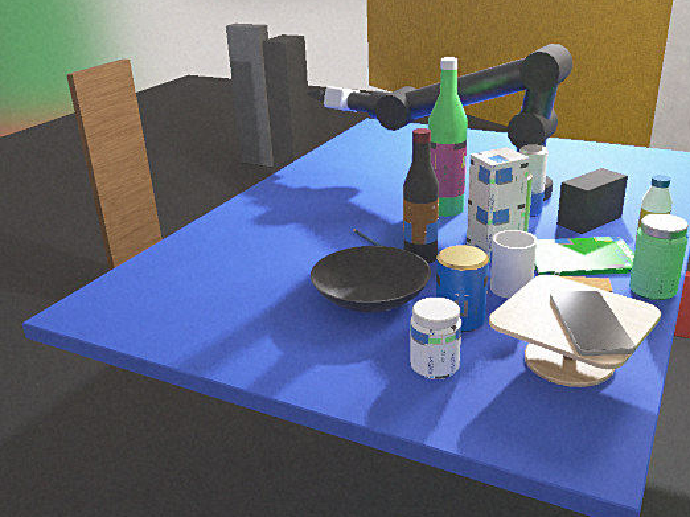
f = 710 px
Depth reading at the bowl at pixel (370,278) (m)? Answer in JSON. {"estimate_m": 1.18}
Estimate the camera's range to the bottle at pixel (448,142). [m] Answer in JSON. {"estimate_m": 1.34}
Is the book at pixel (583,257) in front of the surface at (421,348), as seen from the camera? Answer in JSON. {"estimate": false}
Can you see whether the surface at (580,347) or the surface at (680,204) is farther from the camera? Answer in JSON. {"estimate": "surface at (680,204)"}
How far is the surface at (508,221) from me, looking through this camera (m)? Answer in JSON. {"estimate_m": 1.20}
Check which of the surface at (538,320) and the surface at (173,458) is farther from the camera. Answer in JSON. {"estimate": "surface at (173,458)"}
